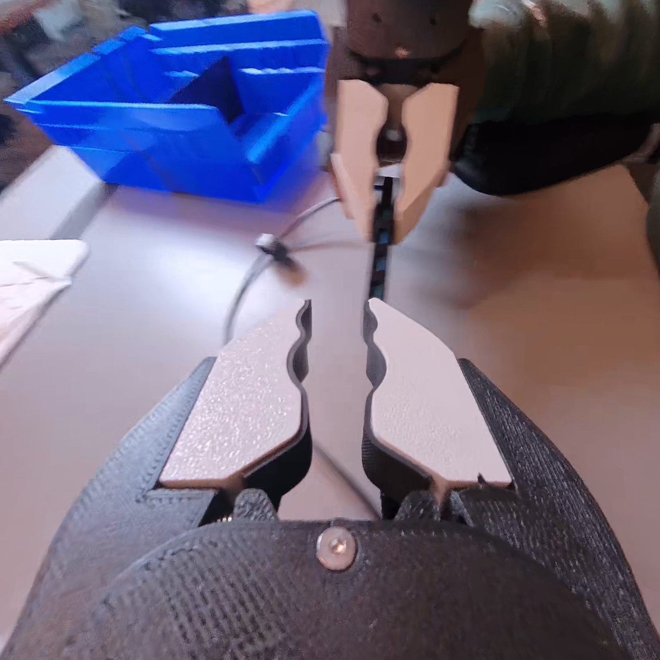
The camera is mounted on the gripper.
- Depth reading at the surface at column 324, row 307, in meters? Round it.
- 0.26 meters
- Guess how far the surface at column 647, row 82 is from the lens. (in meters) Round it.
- 0.27 meters
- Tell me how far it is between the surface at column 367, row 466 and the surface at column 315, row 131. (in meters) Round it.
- 0.43 meters
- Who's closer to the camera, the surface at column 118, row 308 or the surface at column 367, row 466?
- the surface at column 367, row 466
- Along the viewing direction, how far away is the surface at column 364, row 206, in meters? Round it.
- 0.19 meters
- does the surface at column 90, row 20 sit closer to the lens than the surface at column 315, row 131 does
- no
